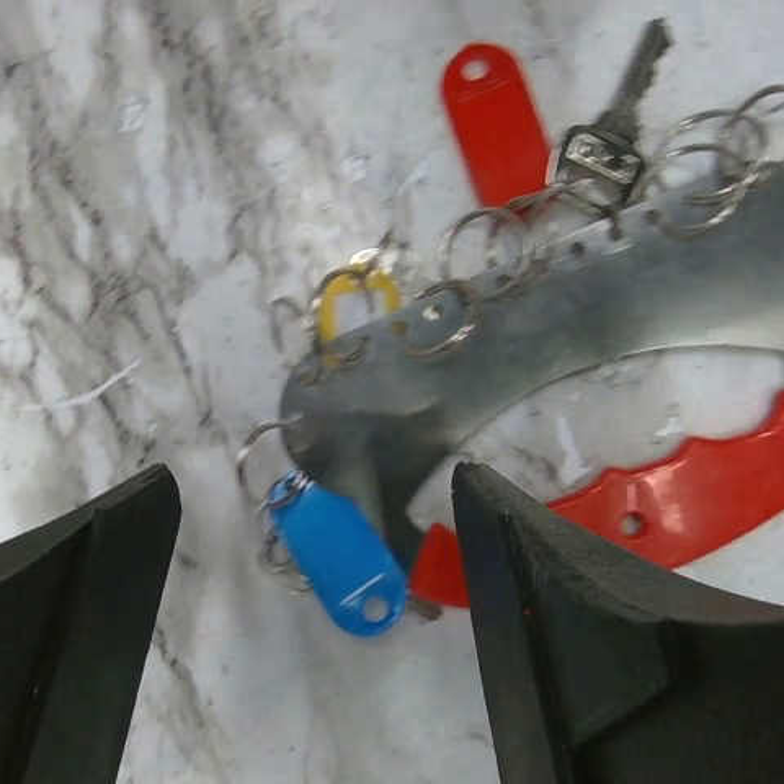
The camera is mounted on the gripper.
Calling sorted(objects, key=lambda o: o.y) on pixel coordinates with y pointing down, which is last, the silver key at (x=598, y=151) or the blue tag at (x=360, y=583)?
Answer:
the blue tag
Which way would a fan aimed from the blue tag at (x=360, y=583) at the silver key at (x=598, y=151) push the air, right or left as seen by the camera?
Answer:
right
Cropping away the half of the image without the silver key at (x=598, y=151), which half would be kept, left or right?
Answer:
right
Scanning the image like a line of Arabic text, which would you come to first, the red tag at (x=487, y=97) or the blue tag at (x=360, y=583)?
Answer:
the red tag
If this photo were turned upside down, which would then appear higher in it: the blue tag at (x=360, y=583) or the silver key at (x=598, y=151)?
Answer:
the blue tag
